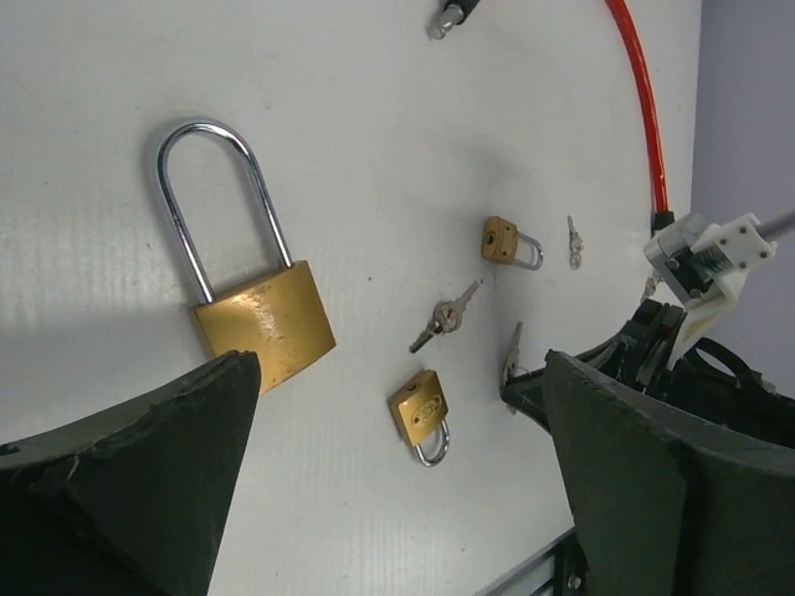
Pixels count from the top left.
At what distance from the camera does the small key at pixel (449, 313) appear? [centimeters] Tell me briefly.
Depth: 31.1 cm.
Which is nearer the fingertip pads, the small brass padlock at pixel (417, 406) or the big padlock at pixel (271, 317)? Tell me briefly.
It would be the big padlock.
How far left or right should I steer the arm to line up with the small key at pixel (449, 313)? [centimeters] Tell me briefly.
Just about 3.1 cm right.
